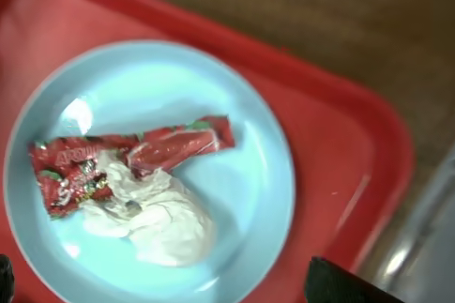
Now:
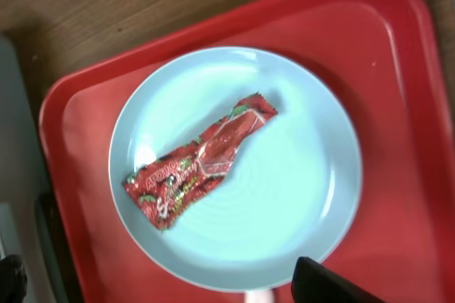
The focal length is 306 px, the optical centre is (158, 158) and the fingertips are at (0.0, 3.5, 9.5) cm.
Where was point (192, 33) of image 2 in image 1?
[208, 32]
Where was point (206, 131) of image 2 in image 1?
[154, 131]
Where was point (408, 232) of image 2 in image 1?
out of view
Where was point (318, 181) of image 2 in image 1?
[225, 251]
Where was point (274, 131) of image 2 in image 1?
[220, 165]
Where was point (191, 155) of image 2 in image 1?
[125, 149]
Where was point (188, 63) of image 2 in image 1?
[184, 57]
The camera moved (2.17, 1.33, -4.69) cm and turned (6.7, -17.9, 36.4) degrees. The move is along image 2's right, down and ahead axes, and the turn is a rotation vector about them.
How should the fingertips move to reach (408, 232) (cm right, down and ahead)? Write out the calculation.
Match in image 1: out of view, so can't triangulate
Depth ≈ 20.9 cm
Right of the camera ≈ 17.4 cm
Down from the camera ≈ 5.1 cm
Offset = (right, down, depth) - fingertips = (17.4, 5.1, 20.9) - (0.0, 3.5, 9.5) = (17.4, 1.6, 11.4) cm
Between the fingers? no
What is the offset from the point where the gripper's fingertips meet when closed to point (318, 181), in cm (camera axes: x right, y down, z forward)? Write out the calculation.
Match in image 1: (225, 251)
Lens distortion: small
Corrected for the turn = (225, 251) rotated by (-6.7, 17.9, -36.4) degrees = (401, 204)
Disparity in x = 401 - 318 = 83 px
Pixels from centre = 401 - 158 = 243 px
Depth = (focal length * move right - pixels from centre * move ahead) / disparity = (306 * 2.17 - 243 * (-4.69)) / 83 = (664.02 - (-1139.67)) / 83 = 1803.69 / 83 = 21.7 cm
Right of the camera ≈ 11.5 cm
Down from the camera ≈ 1.6 cm
Offset = (right, down, depth) - fingertips = (11.5, 1.6, 21.7) - (0.0, 3.5, 9.5) = (11.5, -1.9, 12.2) cm
Between the fingers? no
